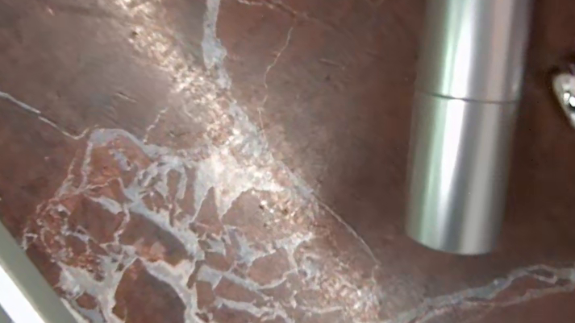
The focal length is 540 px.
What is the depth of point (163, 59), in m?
0.148
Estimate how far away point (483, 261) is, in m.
0.141
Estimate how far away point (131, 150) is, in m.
0.154
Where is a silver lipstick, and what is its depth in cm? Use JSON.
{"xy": [473, 64], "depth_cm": 11.4}
